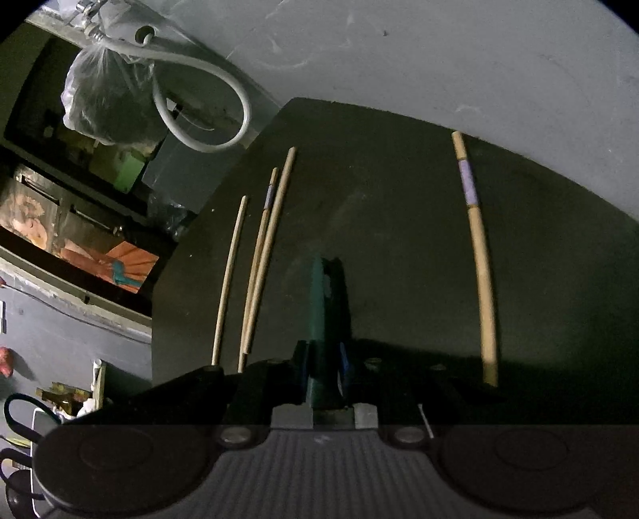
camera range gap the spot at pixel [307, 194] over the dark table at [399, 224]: 9.0 centimeters
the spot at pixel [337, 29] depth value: 15.8 centimeters
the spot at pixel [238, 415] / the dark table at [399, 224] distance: 15.4 centimeters
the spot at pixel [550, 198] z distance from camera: 11.8 centimeters
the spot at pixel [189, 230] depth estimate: 52.1 centimeters
